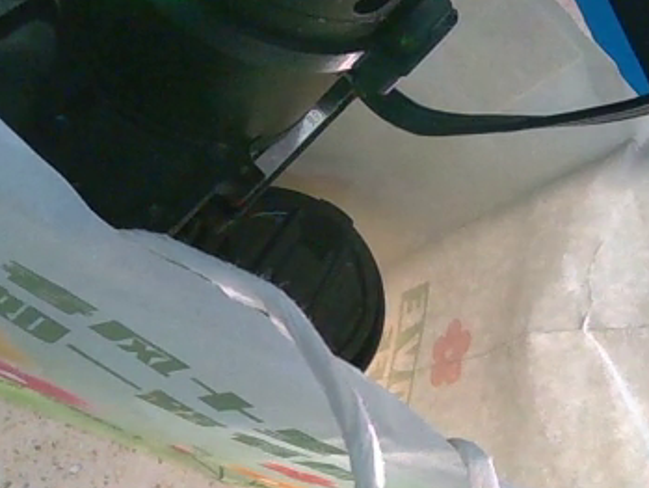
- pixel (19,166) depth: 10.2 centimeters.
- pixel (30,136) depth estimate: 13.6 centimeters.
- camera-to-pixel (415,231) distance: 30.3 centimeters.
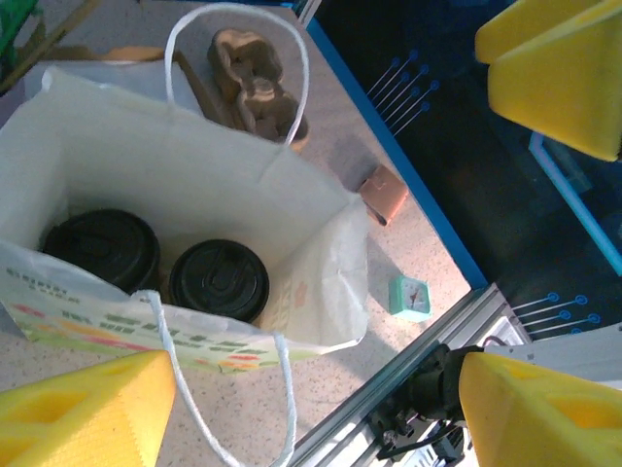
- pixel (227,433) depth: 41.4 centimeters.
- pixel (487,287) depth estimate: 74.5 centimeters.
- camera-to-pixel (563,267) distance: 64.9 centimeters.
